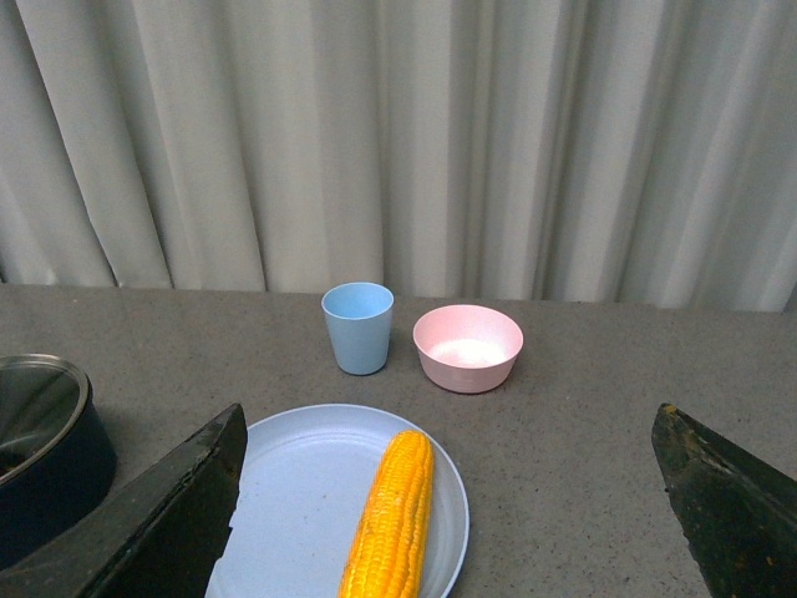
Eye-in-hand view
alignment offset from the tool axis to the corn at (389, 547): Left: 0.015 m, down: 0.227 m.
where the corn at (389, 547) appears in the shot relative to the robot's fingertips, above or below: Below.
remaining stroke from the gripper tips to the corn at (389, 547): 0.122 m.
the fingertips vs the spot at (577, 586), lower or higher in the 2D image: Higher.
